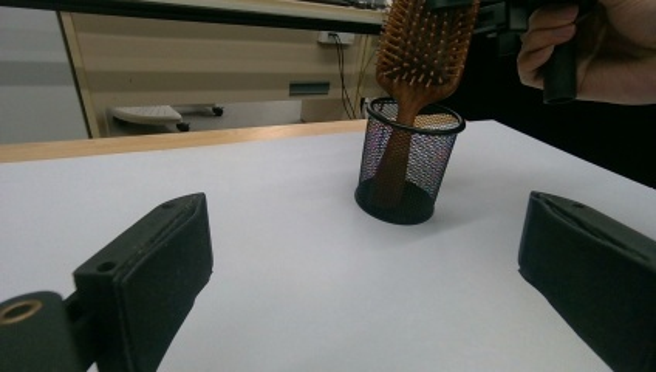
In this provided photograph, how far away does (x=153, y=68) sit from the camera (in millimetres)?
1233

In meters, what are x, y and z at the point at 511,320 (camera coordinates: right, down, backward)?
(0.129, 0.094, -0.235)

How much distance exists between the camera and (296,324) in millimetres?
211

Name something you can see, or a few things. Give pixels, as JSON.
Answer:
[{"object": "mesh cup", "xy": [410, 166]}]

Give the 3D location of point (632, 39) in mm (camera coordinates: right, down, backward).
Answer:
(248, -120, -273)

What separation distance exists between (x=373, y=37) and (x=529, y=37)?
140.3cm

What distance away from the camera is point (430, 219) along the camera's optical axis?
1.097ft

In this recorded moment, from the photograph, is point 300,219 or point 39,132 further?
point 39,132

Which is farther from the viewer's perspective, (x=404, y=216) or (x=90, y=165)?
(x=90, y=165)

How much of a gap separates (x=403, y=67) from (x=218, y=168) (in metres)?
0.22

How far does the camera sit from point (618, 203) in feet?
1.36

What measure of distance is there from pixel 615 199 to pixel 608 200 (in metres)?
0.01

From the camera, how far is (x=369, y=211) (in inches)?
12.94

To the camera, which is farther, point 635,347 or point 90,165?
point 90,165

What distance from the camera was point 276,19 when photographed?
1.06 m

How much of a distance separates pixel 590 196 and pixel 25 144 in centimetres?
69.9

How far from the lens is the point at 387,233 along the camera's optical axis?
30.7cm

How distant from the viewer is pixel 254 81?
144.3 centimetres
